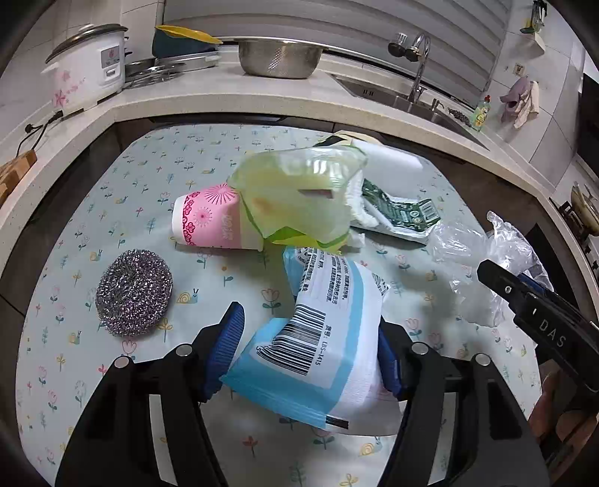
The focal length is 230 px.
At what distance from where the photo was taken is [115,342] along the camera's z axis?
136 millimetres

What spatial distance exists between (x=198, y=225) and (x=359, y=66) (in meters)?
1.005

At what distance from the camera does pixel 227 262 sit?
0.689 ft

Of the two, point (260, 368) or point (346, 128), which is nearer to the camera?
point (260, 368)

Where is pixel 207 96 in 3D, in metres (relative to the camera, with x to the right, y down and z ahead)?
(-0.180, -0.283, 0.355)

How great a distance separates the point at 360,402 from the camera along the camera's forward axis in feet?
0.234

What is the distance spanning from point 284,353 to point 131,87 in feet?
2.571

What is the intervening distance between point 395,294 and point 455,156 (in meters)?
0.515

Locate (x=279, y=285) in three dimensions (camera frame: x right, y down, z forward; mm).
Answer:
(-19, 37, 204)

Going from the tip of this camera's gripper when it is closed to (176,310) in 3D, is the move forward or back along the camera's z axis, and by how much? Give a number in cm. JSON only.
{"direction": "forward", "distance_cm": 4.0}

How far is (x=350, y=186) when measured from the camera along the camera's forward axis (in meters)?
0.193

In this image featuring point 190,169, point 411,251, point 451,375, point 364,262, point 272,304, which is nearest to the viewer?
point 451,375

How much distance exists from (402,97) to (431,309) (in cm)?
95.5

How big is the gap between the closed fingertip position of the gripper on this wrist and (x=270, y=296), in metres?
0.071

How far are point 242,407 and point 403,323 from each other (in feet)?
0.519

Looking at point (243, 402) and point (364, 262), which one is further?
point (364, 262)

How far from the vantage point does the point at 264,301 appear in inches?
7.54

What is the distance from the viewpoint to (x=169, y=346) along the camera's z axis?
14.9 centimetres

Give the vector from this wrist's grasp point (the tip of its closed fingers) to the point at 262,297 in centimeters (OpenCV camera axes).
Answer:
(-3.2, 1.2, 6.3)

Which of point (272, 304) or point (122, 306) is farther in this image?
point (272, 304)

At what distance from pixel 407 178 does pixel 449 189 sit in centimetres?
19.6

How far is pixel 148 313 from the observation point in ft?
0.439

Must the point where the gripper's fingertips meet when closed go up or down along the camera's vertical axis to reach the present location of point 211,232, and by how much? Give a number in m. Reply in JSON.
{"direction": "up", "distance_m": 0.044}

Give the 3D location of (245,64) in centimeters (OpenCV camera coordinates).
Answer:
(-14.9, -48.7, 47.5)

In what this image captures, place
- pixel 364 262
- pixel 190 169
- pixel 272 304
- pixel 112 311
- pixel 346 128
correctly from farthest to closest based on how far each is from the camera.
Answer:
pixel 346 128, pixel 190 169, pixel 364 262, pixel 272 304, pixel 112 311

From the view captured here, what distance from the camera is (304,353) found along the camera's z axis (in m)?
0.080

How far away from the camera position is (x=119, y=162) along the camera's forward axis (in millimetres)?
305
